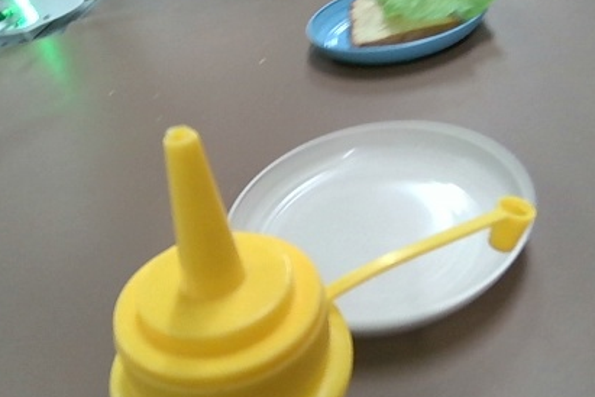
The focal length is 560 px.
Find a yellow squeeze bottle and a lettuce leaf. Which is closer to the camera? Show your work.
Yellow squeeze bottle: at (230, 373), depth ≈ 8.9 cm
Lettuce leaf: at (410, 0), depth ≈ 57.2 cm
Compare the depths: 8.9 < 57.2
Answer: yellow squeeze bottle
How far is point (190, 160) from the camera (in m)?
0.087
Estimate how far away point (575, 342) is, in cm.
28.4
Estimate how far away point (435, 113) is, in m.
0.480
